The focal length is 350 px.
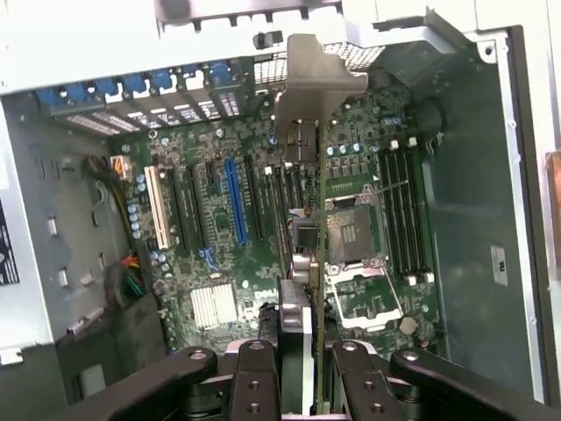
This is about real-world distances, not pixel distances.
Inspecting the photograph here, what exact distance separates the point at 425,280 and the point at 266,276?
6.77 inches

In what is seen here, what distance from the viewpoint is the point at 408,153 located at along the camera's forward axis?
37.2 centimetres

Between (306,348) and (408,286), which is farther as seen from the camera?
(408,286)

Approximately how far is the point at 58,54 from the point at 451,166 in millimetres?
321

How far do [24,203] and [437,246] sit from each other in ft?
1.224

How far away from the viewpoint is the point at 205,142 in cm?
36.7

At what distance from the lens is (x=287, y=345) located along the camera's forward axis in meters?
0.120

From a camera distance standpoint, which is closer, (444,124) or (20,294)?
(20,294)

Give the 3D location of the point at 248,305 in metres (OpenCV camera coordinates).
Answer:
(-0.034, 0.100, 0.378)

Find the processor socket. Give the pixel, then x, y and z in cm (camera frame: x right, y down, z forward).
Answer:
(355, 237), at (8.3, 2.5, 37.8)

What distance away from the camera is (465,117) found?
0.281 m

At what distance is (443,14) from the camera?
0.740 feet

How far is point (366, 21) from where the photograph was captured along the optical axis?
0.767 feet

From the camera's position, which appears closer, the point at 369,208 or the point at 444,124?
the point at 444,124

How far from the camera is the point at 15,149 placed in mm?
222

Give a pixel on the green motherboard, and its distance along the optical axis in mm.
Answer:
[219, 263], 374 mm

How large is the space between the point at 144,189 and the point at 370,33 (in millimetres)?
259

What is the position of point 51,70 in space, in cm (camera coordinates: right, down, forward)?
(-14.2, -9.0, 21.2)

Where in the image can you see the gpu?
[304, 263]

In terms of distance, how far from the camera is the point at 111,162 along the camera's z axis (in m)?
0.338
